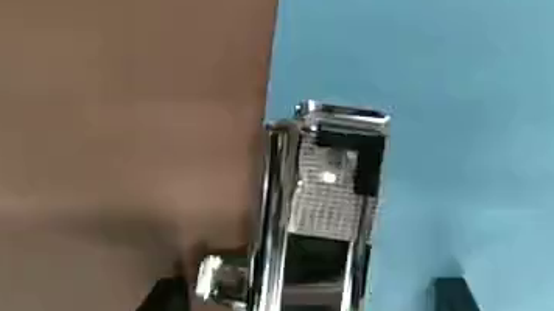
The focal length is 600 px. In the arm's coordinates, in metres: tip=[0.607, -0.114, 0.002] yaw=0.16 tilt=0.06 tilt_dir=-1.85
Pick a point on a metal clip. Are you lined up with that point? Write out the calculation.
Metal clip: pixel (316, 221)
Going straight down, the gripper lands at: (316, 294)
Offset right in the picture ≈ 0.002 m
Offset up in the picture ≈ 0.026 m
Picture right, in the arm's axes = (cos(yaw), sin(yaw)) = (cos(0.16), sin(0.16)) = (0.987, 0.159)
Picture up, in the arm's axes = (-sin(yaw), cos(yaw)) = (-0.159, 0.987)
Move = offset right × picture right + offset up × picture up = 0.002 × (0.987, 0.159) + 0.026 × (-0.159, 0.987) = (-0.002, 0.026) m
New position = tip + move = (0.607, -0.114) + (-0.002, 0.026) = (0.605, -0.088) m
Distance to move = √((-0.002)² + 0.026²) = 0.026 m
Lined up (within 0.02 m)? 0.026 ≥ 0.02, so no
